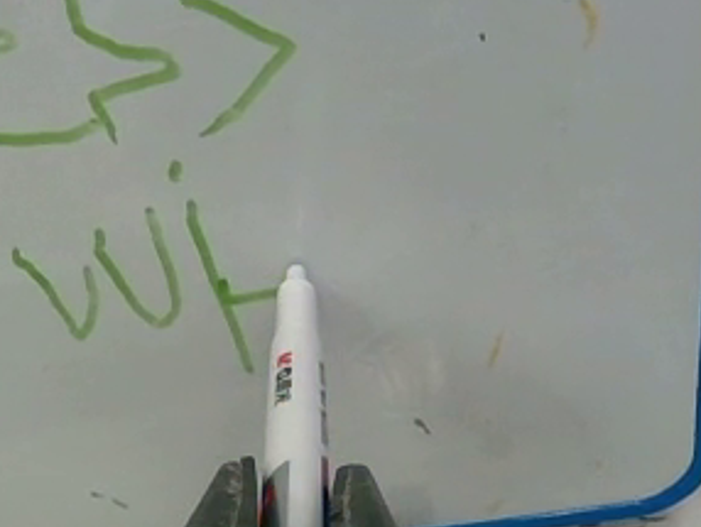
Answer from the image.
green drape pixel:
not visible
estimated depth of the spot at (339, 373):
224 millimeters
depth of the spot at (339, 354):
222 millimeters
